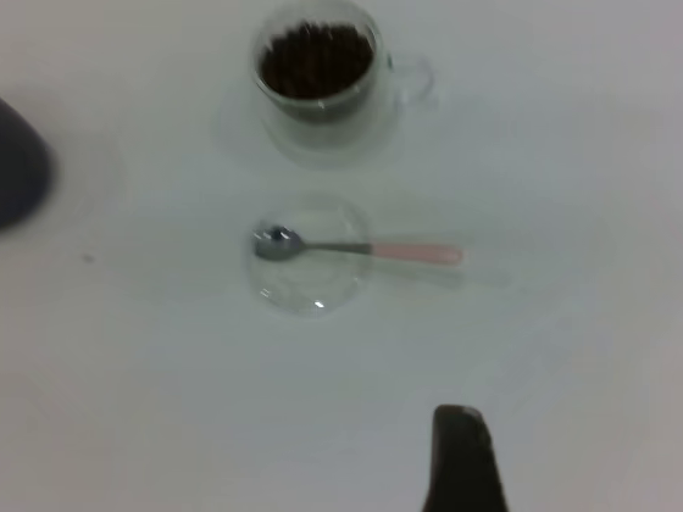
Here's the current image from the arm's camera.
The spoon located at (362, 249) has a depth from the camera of 512 mm.
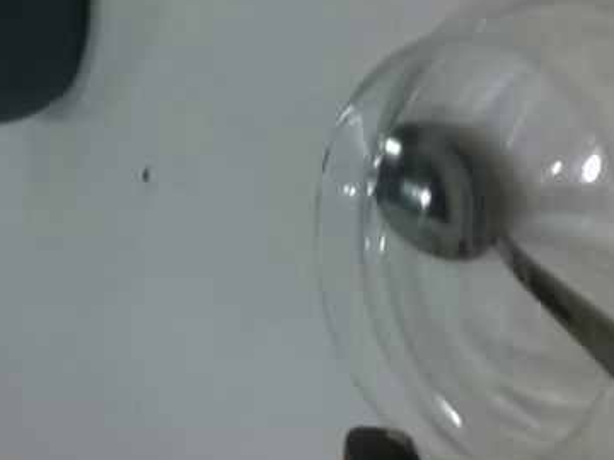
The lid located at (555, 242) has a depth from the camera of 195 mm.
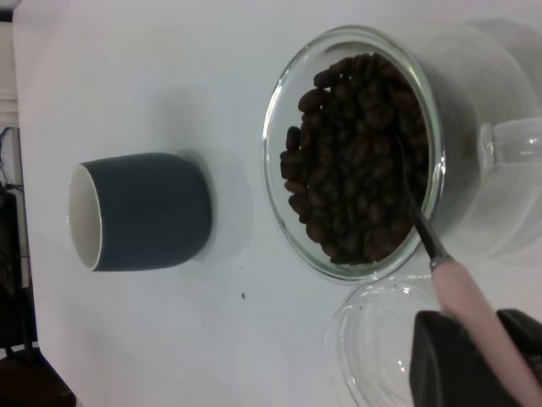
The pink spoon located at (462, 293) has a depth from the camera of 123 mm.
